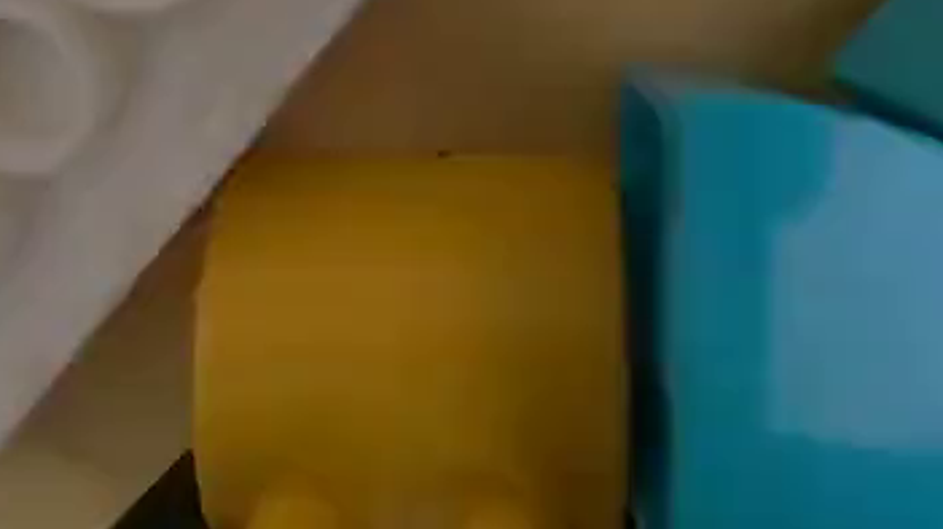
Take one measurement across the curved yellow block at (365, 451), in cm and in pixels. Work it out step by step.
Physical size ≈ 2.9 cm
Edges: (194, 451), (627, 451)
Size in pixels = 627 - 194 = 433 px
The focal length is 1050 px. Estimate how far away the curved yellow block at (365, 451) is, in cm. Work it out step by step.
Distance = focal length * physical size / size in pixels = 1050 * 2.9 / 433 = 7.0 cm
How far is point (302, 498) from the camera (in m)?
0.07
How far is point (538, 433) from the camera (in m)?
0.07
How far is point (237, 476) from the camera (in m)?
0.07
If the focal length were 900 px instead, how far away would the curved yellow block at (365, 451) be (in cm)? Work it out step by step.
Distance = focal length * physical size / size in pixels = 900 * 2.9 / 433 = 6.0 cm
